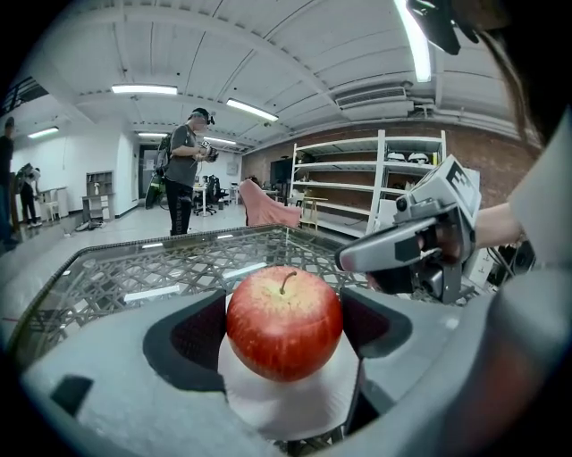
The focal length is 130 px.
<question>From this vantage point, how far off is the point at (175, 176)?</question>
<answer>~1.1 m</answer>
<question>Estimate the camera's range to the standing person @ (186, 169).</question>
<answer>~1.1 m</answer>
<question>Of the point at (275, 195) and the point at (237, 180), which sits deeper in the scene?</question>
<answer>the point at (237, 180)</answer>
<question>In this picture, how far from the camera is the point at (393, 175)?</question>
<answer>~2.2 m</answer>
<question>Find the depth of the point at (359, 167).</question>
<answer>~2.4 m</answer>
